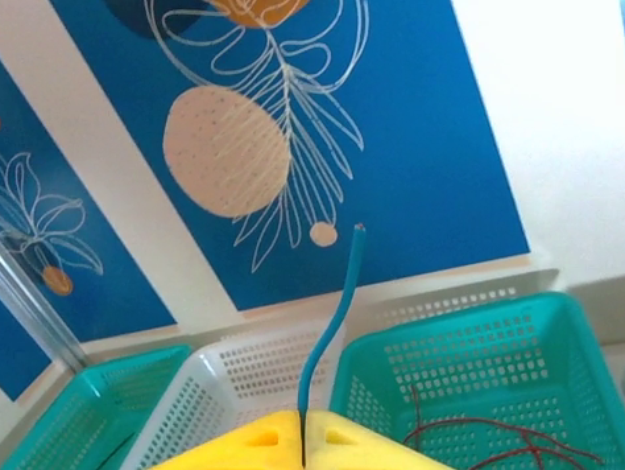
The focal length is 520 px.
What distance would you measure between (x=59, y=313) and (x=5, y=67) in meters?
0.44

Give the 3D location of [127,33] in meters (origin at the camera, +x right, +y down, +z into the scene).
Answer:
(-0.213, -0.231, 0.595)

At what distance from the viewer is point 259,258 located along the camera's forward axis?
2.331 feet

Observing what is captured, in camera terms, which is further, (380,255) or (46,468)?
(46,468)

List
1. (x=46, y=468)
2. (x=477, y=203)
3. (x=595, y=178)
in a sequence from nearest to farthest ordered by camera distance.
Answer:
(x=595, y=178) → (x=477, y=203) → (x=46, y=468)

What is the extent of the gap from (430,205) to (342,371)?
8.43 inches

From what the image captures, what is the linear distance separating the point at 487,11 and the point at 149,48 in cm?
36.5

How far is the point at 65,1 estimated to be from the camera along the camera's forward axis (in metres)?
0.60

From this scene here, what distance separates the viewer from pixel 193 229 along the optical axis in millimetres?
720

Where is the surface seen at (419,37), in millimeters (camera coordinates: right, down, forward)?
(103, -189, 507)

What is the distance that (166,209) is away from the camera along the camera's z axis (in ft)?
2.35

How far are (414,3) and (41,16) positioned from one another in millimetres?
440

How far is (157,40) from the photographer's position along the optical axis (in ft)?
1.93

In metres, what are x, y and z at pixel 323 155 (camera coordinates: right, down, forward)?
(0.013, -0.091, 0.602)

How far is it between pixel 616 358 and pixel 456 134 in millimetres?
319

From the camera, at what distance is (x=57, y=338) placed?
928 millimetres

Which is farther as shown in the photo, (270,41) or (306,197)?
(306,197)

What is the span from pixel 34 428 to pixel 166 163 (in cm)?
47.8

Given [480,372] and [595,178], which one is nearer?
[595,178]

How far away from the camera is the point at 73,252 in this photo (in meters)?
0.82

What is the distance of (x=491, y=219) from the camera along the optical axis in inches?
22.90

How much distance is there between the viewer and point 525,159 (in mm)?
537

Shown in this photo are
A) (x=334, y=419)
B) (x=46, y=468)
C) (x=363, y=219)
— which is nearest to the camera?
(x=334, y=419)
